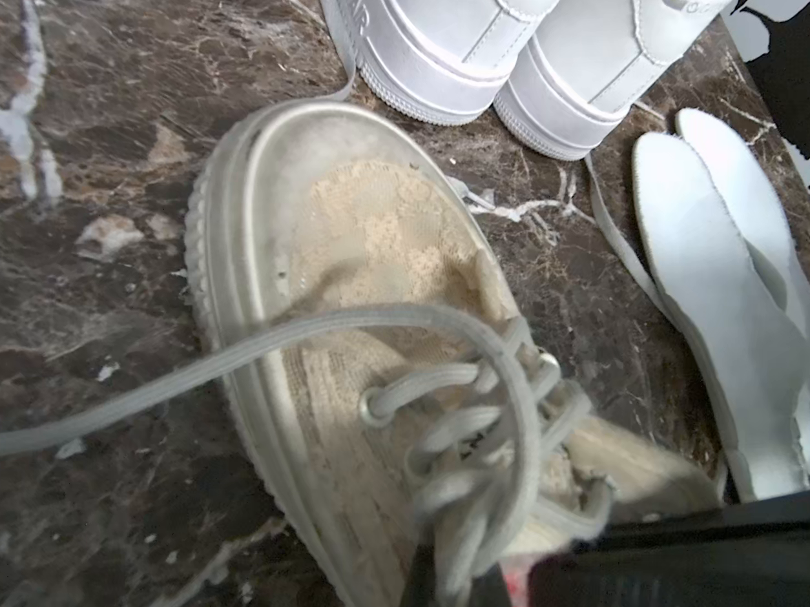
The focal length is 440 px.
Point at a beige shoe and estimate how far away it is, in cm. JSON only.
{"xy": [289, 228], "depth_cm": 11.3}
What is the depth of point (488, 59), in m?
0.182
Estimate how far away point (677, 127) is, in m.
0.346
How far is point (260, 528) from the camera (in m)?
0.130
